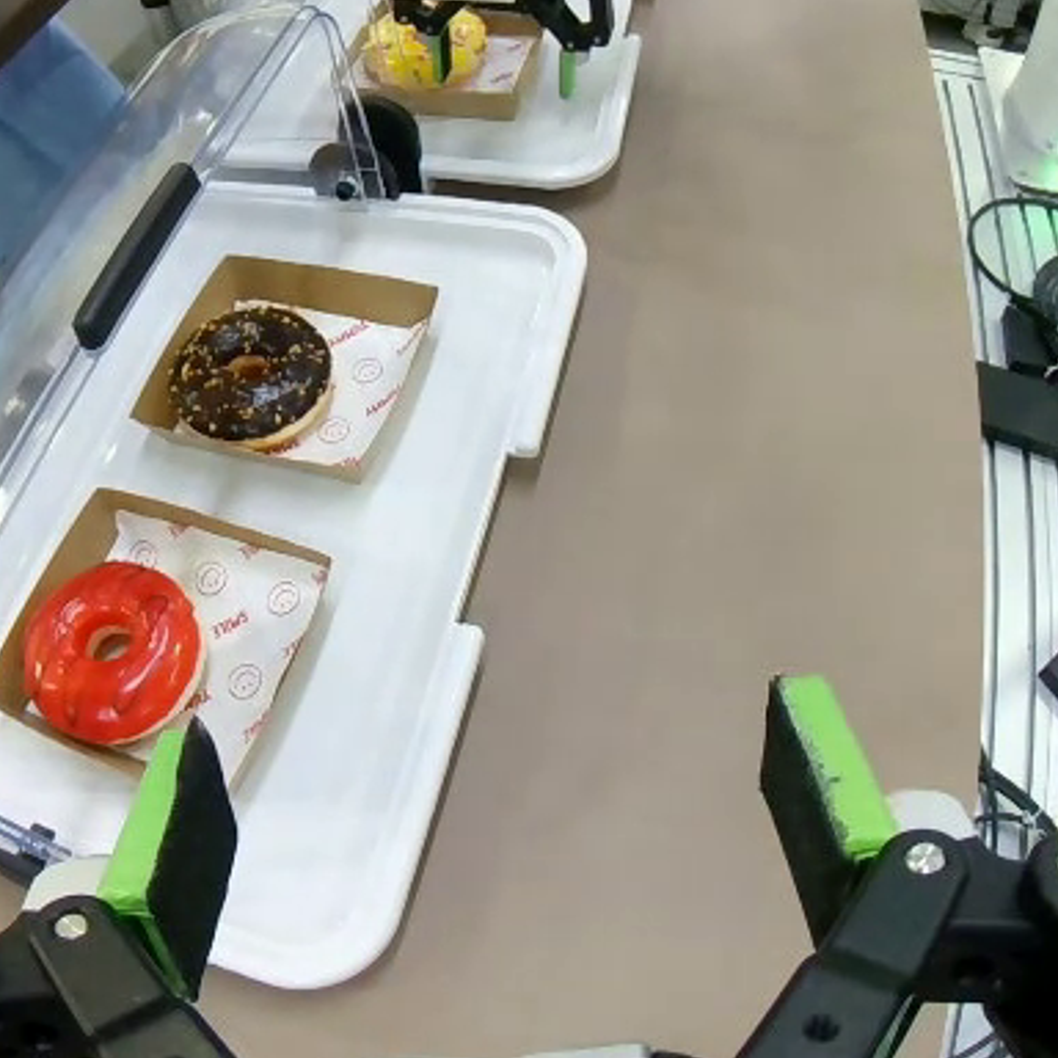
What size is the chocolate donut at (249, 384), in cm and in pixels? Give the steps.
Physical size ≈ 8.9 cm
Edge pixels: (172, 378), (329, 378)
Size in pixels = 329 - 172 = 157 px
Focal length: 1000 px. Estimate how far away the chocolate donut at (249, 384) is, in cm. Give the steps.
Distance from the camera = focal length × physical size / size in pixels = 1000 × 8.9 / 157 = 56.7 cm
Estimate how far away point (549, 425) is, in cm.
54.1
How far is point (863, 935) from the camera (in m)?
0.078
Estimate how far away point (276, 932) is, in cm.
39.3
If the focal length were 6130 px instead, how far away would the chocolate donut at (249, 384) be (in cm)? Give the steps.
Distance from the camera = focal length × physical size / size in pixels = 6130 × 8.9 / 157 = 347.5 cm
